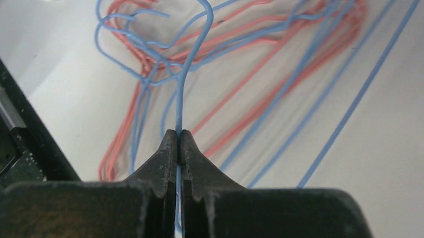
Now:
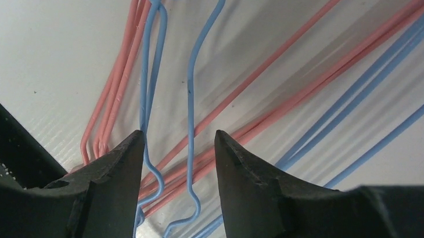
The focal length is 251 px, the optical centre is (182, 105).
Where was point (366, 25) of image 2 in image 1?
[258, 99]
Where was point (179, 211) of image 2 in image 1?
hidden
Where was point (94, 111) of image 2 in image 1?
[110, 148]
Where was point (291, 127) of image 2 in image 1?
[223, 159]
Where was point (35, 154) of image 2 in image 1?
[69, 178]
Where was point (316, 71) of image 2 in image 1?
[235, 124]
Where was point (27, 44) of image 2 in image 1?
[78, 108]
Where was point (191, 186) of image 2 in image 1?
hidden
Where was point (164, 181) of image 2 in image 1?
hidden
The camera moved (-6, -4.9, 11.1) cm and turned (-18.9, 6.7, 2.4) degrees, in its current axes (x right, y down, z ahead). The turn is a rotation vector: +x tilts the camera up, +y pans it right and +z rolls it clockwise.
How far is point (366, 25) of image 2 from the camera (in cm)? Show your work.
In image 1: (258, 99)
Lens distortion: small
Without the rotation = (258, 99) rotated by (18.9, -6.7, -2.4) degrees = (228, 11)
Parallax in x = 228 − 366 = -138 px
Pixels from centre = 228 − 182 = 46 px
Depth = (focal length × move right − pixels from centre × move ahead) ÷ parallax = (251 × (-6) − 46 × 11.1) ÷ (-138) = (-1506 − 510.6) ÷ (-138) = -2016.6 ÷ (-138) = 14.6 cm
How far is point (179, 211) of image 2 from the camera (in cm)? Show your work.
In image 1: hidden, so can't triangulate
Estimated depth ≈ 19.3 cm
